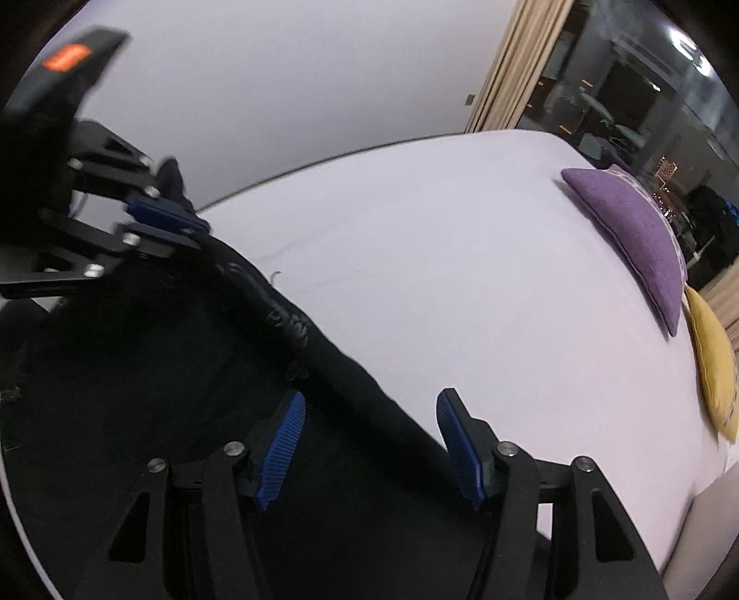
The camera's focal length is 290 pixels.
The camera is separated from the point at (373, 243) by 260 mm.
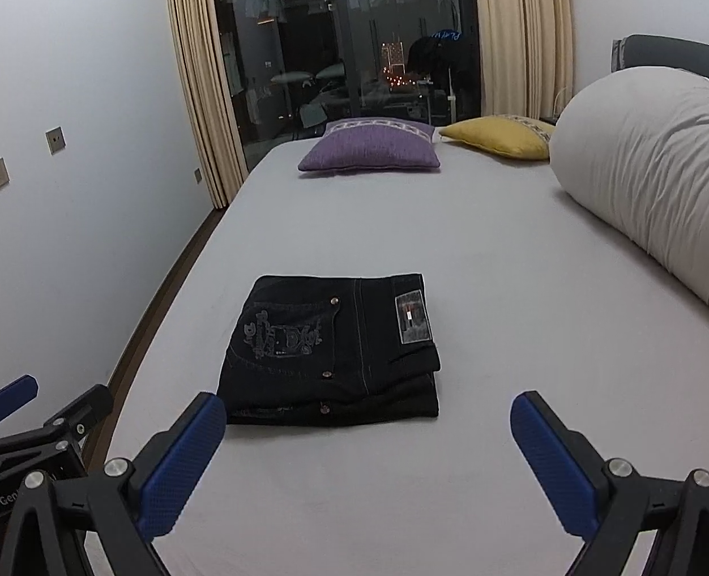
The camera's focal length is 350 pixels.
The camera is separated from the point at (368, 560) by 222 mm.
